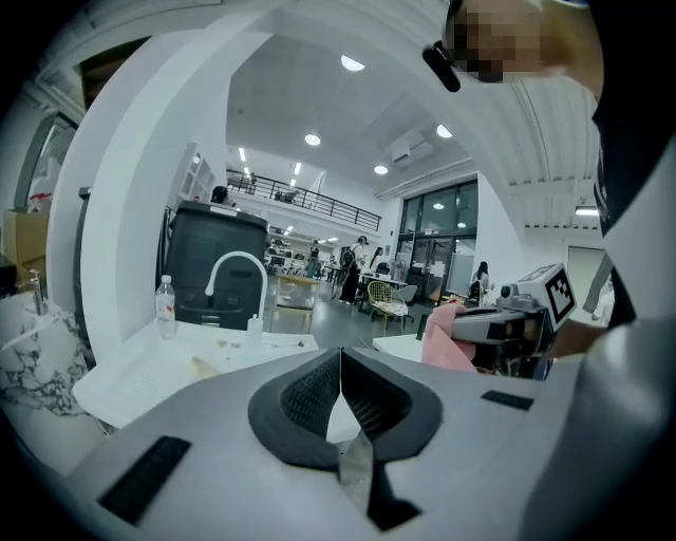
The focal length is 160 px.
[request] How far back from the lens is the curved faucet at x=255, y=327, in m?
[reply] 0.53
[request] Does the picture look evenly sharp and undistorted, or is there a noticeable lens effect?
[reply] Strong fisheye distortion with dark corners
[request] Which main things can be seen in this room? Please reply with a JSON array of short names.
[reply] ["clear bottle", "white curved faucet", "dark bin-like container", "pink cloth", "gripper with a black-and-white marker", "chairs", "people", "balcony railing", "ceiling lights", "white counter"]
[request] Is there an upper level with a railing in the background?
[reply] Yes, there is.
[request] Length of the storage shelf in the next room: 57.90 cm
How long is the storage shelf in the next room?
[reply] The storage shelf in the next room is 57.90 cm long.
